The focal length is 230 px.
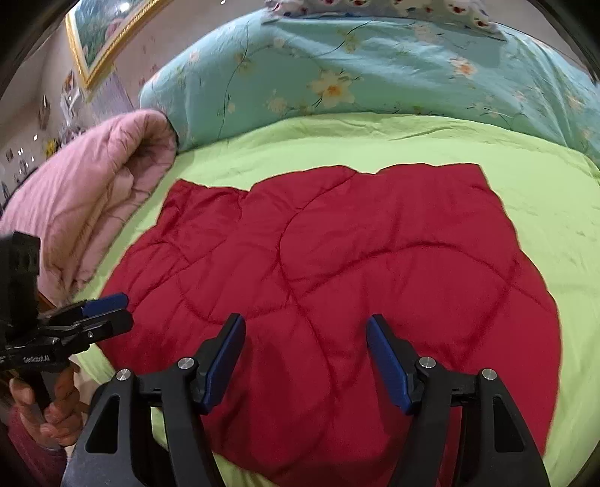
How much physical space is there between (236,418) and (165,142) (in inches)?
32.40

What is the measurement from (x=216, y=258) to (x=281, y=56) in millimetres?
496

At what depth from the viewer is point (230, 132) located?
1.917 feet

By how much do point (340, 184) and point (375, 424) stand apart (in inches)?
7.70

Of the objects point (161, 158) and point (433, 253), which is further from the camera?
point (161, 158)

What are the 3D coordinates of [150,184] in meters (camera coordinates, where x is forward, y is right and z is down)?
(0.623, -0.503, -0.232)

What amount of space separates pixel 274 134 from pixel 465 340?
1.891 feet

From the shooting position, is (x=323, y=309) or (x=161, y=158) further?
(x=161, y=158)

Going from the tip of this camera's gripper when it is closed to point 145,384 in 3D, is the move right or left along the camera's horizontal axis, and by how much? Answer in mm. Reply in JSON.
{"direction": "left", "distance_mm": 57}

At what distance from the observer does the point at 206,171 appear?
0.56 meters

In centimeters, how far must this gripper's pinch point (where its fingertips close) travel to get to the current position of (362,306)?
3.4

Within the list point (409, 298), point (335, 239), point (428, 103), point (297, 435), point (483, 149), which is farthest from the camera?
point (428, 103)

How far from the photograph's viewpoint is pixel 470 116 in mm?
351

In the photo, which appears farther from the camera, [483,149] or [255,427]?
[483,149]

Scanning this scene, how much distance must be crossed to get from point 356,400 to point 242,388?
6.3 centimetres

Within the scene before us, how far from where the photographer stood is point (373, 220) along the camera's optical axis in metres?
0.17

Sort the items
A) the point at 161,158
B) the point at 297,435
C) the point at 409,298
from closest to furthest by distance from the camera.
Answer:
the point at 297,435 → the point at 409,298 → the point at 161,158

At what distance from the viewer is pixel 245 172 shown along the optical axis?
493 millimetres

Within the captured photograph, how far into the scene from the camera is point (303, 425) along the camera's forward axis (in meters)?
0.09

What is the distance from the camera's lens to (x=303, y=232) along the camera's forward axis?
0.18 meters

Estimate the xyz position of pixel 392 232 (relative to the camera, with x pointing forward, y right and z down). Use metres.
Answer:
(0.156, 0.064, -0.016)

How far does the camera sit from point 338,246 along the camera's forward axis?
0.16m

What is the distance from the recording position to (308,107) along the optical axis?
0.48m

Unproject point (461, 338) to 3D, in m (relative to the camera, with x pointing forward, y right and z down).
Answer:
(0.099, 0.087, 0.046)

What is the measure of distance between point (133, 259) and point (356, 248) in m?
0.25

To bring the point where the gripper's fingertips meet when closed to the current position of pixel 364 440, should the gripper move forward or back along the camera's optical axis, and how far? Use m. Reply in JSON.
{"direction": "back", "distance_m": 0.049}

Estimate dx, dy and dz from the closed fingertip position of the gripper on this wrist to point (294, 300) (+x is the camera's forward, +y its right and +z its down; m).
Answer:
(0.016, -0.006, -0.008)
